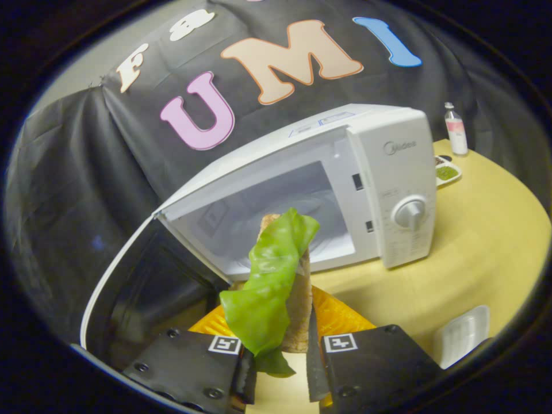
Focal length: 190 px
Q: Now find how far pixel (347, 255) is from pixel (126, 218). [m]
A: 0.868 meters
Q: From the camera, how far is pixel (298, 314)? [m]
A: 0.093 meters
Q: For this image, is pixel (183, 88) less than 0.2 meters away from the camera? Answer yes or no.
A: no
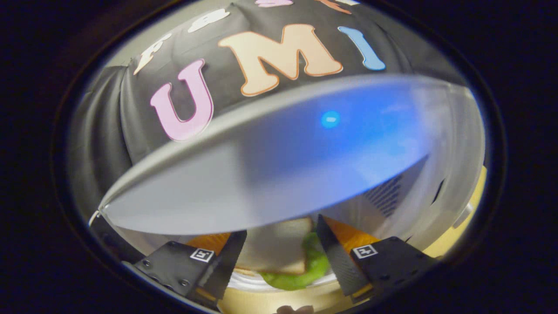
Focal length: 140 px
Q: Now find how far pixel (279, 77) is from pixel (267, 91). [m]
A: 0.066 meters
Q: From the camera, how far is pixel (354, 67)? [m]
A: 0.351 meters
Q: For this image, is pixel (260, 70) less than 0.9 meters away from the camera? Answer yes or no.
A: yes
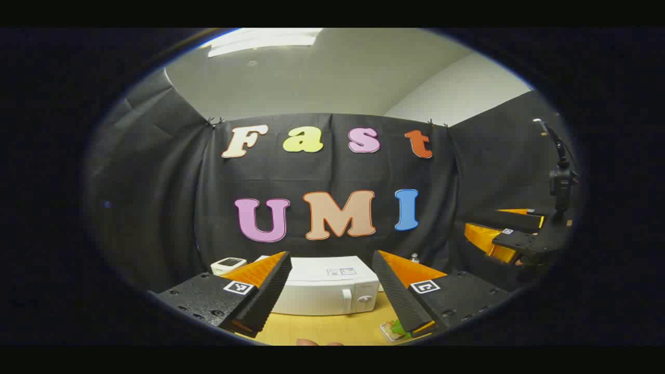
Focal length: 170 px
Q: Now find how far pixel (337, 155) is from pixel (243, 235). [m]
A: 0.687 meters
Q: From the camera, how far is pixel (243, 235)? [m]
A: 0.748 meters
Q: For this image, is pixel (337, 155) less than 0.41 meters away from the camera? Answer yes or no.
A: no
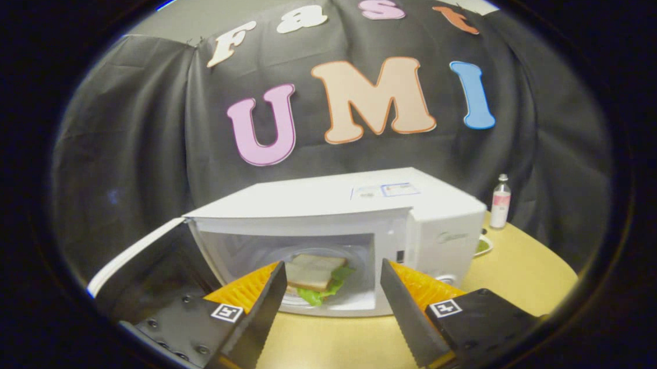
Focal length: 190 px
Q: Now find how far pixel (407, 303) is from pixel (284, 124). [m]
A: 0.646 meters
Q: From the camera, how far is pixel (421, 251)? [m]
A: 0.187 meters
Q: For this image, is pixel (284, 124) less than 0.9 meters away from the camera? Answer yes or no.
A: yes
